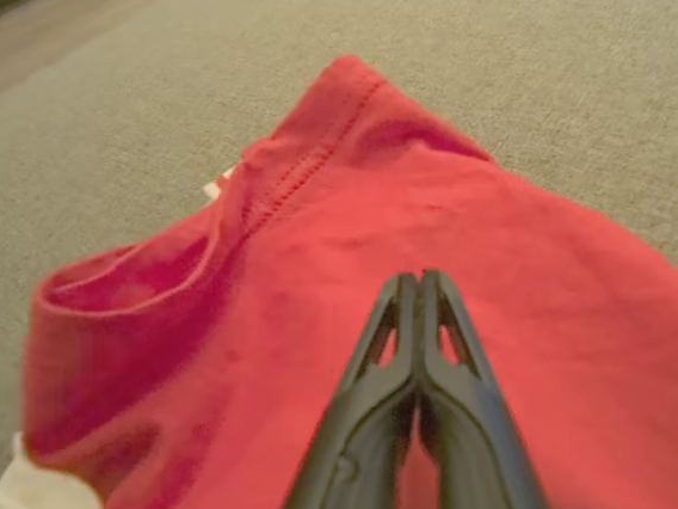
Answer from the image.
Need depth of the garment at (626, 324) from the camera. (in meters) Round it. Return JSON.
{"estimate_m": 0.11}
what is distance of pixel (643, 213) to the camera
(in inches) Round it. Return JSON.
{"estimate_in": 7}
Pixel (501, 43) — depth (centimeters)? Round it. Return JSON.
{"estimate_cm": 25}
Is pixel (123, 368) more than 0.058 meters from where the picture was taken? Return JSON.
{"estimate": true}
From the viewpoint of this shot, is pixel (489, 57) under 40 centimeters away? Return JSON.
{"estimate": true}
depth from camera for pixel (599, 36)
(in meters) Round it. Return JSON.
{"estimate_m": 0.23}
